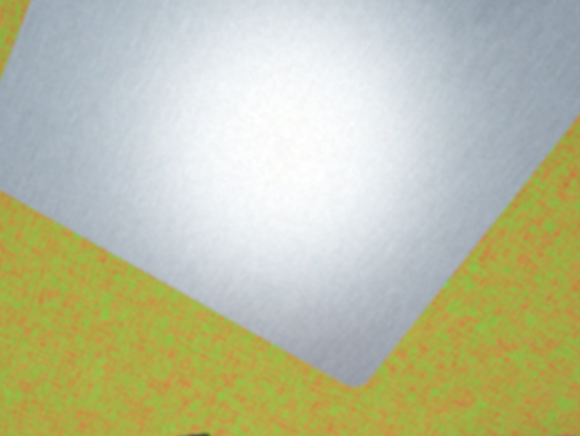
what is distance of the spot at pixel [2, 299] to the camera
Answer in centimetres. Round it.
45 centimeters.
what is distance of the spot at pixel [474, 107] to the camera
Answer in centimetres. Round it.
35 centimeters.
what is distance of the spot at pixel [491, 250] to the camera
Answer in centimetres. Round it.
38 centimeters.
what is distance of the spot at pixel [478, 347] to the camera
Answer in centimetres. Round it.
40 centimeters.
what is distance of the spot at pixel [191, 353] to the camera
Answer in centimetres. Round it.
44 centimeters.
what is distance of the spot at pixel [134, 151] to the camera
Answer in centimetres. Round it.
39 centimeters.
Does the gap between the lens and the spot at pixel [210, 328] exceed 100 centimeters? (yes/no)
No.
Distance between the spot at pixel [474, 107] and the spot at pixel [210, 328] please
Answer in centimetres. Round it.
24 centimeters.
